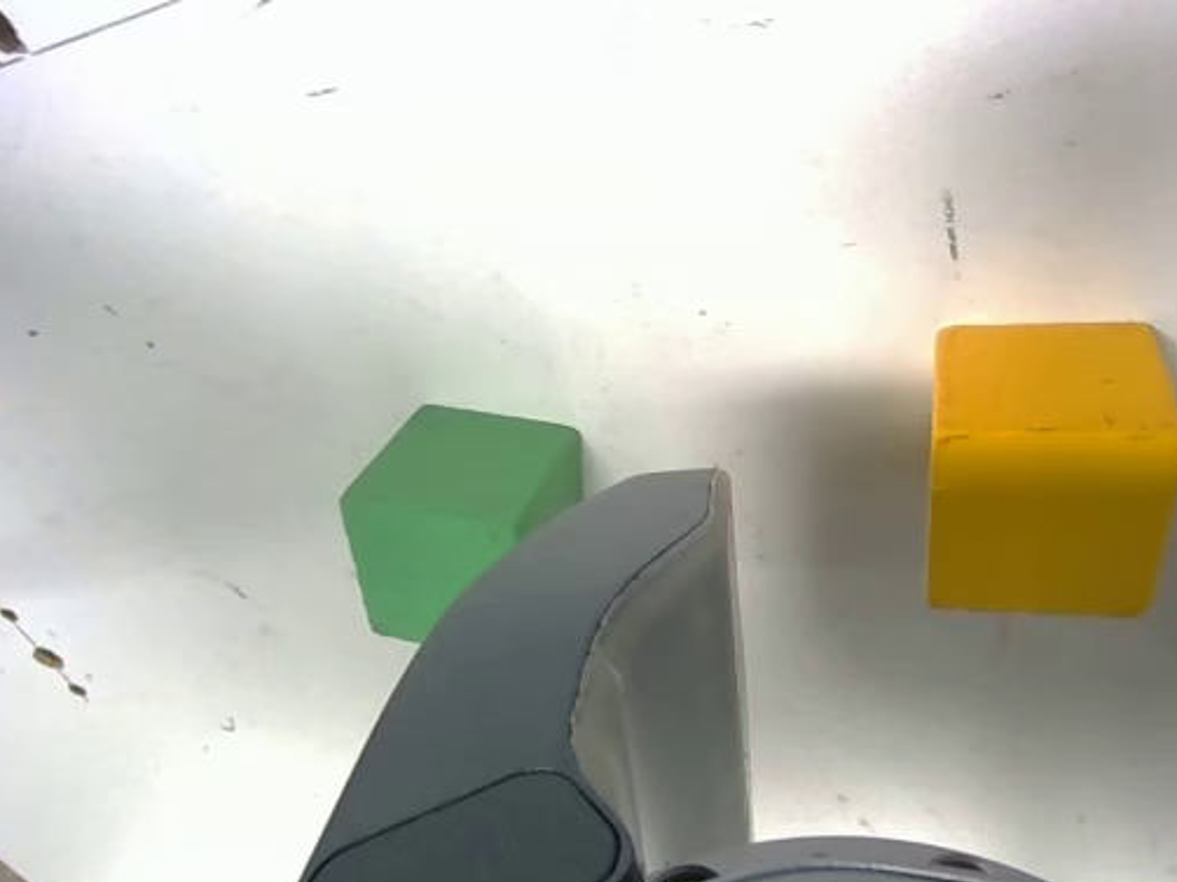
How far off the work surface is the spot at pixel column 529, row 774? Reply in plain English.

It's 132 millimetres up.

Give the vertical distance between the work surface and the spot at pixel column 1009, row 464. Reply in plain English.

Its height is 41 millimetres.

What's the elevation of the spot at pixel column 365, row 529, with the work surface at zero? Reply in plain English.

It's 40 millimetres up.

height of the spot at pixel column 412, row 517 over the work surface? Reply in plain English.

It's 39 millimetres up.

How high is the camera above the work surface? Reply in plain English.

The camera is at 175 millimetres.

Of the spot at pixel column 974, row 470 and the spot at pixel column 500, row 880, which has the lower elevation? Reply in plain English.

It's the spot at pixel column 974, row 470.

